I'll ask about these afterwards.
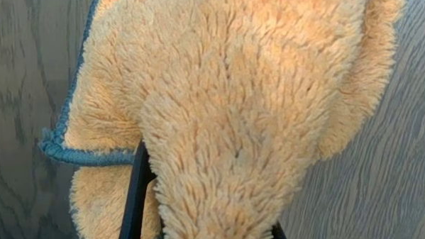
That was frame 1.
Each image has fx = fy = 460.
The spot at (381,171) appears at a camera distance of 51.0 cm.
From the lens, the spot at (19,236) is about 50.7 cm away.
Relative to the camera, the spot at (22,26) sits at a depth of 42.8 cm.
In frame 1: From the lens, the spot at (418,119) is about 49.3 cm away.
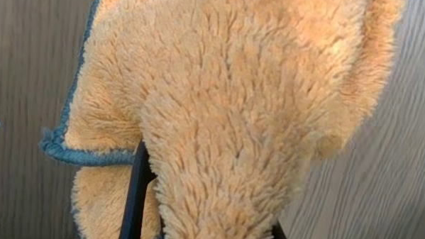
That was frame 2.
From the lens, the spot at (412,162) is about 51.3 cm away.
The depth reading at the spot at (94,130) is 13.5 cm.
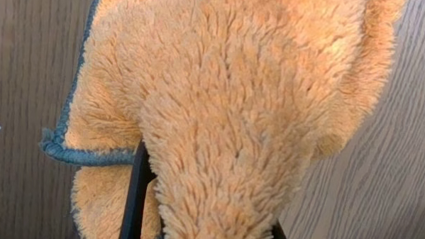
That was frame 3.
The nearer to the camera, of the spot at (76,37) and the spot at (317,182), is the spot at (76,37).
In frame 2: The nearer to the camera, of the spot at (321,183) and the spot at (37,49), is the spot at (37,49).
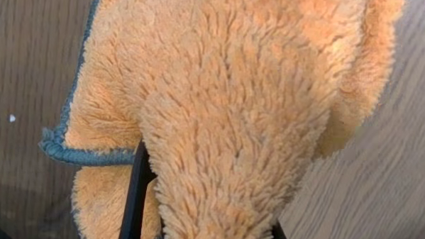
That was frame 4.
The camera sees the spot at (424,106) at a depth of 48.0 cm.
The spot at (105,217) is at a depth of 13.3 cm.
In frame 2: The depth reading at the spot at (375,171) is 51.3 cm.
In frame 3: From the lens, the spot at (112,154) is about 13.5 cm away.
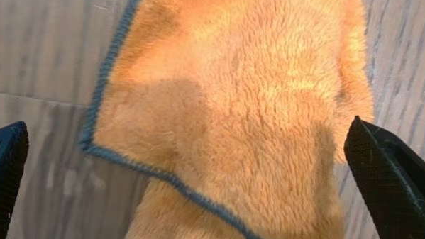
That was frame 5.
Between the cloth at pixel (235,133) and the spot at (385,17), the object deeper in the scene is the spot at (385,17).
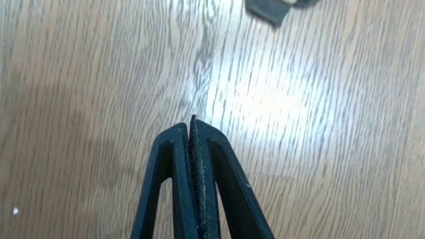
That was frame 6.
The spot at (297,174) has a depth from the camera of 58.8 cm.
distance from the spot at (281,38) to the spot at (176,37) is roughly 12.9 cm
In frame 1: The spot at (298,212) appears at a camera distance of 52.0 cm.
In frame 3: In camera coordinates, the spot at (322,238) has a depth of 54.1 cm.
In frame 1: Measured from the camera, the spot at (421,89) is 48.1 cm away.
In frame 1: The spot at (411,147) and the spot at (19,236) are 44.8 cm apart.
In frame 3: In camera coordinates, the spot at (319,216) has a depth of 52.9 cm.
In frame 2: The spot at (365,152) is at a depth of 50.5 cm.
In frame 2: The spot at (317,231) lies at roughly 53.6 cm from the camera.
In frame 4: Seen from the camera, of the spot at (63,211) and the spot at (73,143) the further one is the spot at (63,211).
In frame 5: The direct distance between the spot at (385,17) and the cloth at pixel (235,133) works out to 9.6 cm.
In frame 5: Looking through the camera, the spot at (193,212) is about 19.8 cm away.
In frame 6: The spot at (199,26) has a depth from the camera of 56.8 cm.
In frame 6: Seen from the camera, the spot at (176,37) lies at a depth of 56.4 cm.
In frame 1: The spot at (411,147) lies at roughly 50.3 cm from the camera.
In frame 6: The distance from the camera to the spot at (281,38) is 58.1 cm.
